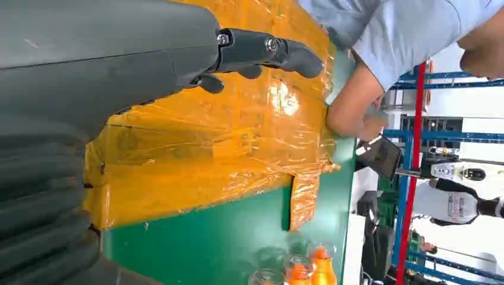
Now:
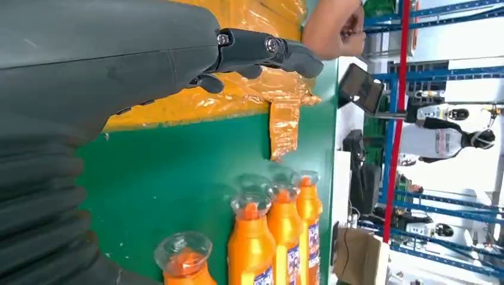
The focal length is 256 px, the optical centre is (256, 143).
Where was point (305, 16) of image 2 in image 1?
[330, 91]
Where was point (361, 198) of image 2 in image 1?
[374, 265]
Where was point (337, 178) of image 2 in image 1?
[351, 243]
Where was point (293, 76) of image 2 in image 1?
[315, 148]
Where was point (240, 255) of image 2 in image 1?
out of view
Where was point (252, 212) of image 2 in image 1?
out of view
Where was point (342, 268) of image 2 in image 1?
out of view
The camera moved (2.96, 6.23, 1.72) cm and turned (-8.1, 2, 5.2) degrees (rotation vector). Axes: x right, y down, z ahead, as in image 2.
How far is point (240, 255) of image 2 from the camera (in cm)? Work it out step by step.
Same point in image 1: out of view, so can't triangulate
Depth ≈ 38.4 cm
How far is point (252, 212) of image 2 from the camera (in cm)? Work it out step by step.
Same point in image 1: out of view, so can't triangulate
Depth ≈ 38.7 cm
